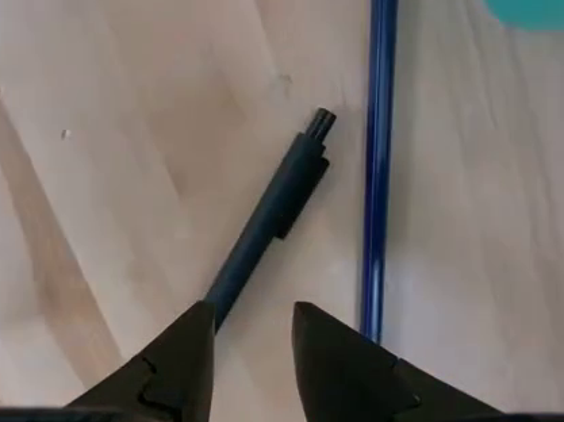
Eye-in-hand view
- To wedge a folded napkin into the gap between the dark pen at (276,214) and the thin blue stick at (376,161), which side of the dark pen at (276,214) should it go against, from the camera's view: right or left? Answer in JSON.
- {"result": "right"}
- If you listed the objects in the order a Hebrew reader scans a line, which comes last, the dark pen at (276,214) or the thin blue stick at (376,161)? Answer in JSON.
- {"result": "the dark pen"}
